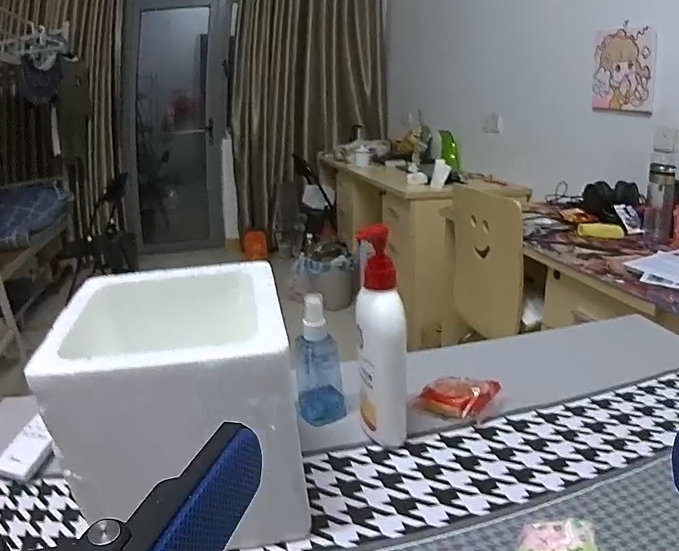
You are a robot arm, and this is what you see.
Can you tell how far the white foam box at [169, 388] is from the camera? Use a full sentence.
In camera coordinates, the white foam box at [169, 388] has a depth of 11.0 inches.
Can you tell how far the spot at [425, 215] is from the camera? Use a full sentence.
In camera coordinates, the spot at [425, 215] has a depth of 75.9 inches.
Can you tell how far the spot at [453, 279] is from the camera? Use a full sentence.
In camera coordinates, the spot at [453, 279] has a depth of 60.7 inches.
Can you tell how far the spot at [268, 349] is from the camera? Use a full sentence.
In camera coordinates, the spot at [268, 349] has a depth of 11.4 inches.
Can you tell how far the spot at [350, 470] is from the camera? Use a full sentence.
In camera coordinates, the spot at [350, 470] has a depth of 16.4 inches.
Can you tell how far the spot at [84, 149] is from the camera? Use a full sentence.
In camera coordinates, the spot at [84, 149] has a depth of 130.4 inches.
